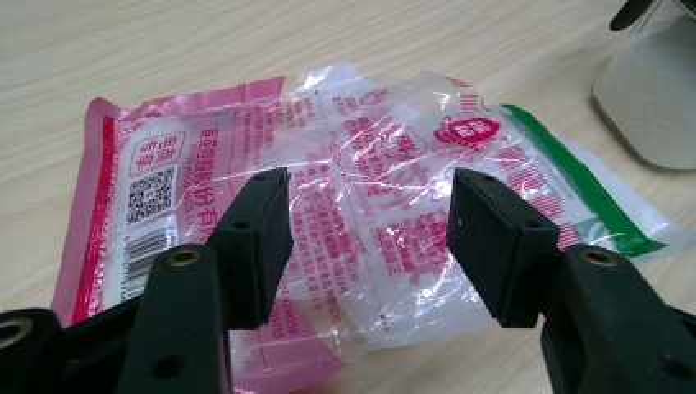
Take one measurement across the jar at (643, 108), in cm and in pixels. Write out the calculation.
Physical size ≈ 6.7 cm
Endpoints: (643, 28), (643, 160)
Size in pixels = 160 - 28 = 132 px
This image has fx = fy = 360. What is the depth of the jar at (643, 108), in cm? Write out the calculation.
Depth = focal length · physical size / size in pixels = 360 · 6.7 / 132 = 18.3 cm
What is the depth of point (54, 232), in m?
0.163
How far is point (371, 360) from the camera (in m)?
0.136
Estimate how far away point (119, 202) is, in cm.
14.9
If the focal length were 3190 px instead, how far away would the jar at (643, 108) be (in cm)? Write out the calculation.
Depth = focal length · physical size / size in pixels = 3190 · 6.7 / 132 = 161.9 cm
